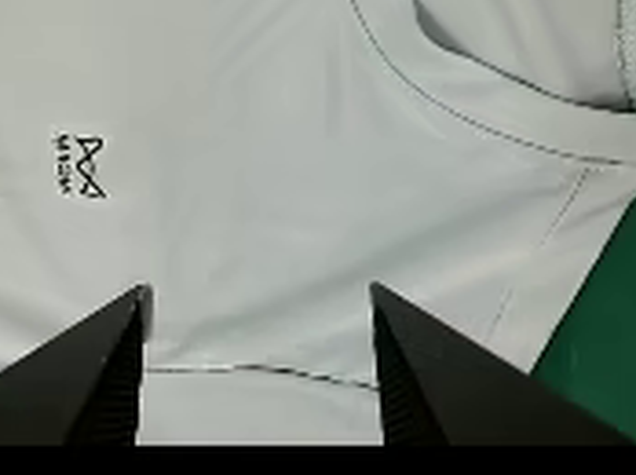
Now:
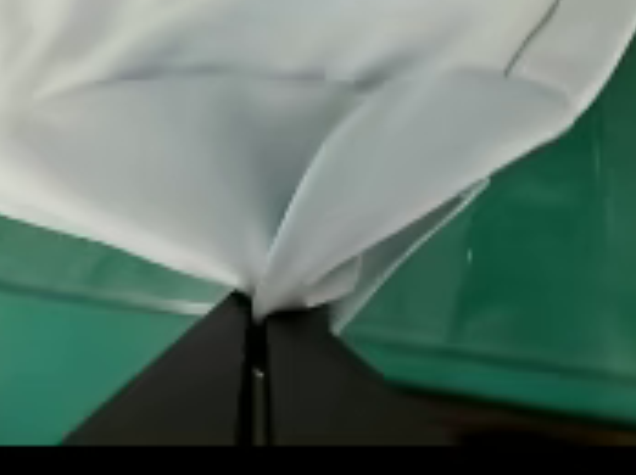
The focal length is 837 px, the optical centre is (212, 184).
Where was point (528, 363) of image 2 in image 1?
out of view
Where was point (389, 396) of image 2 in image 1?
on the gripper
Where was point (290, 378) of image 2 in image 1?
on the gripper
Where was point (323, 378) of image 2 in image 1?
on the gripper
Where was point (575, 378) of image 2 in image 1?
out of view
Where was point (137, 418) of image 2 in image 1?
on the gripper
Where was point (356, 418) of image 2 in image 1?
on the gripper
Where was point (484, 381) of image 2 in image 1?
out of view
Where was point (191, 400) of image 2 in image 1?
on the gripper
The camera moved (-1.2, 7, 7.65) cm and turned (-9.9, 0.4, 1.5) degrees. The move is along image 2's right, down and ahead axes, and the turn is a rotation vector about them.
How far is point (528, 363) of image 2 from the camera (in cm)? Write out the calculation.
In image 1: out of view, so can't triangulate
Depth ~ 31.0 cm
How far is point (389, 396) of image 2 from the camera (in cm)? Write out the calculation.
In image 1: it moves with the camera, so can't triangulate
Depth ~ 11.6 cm
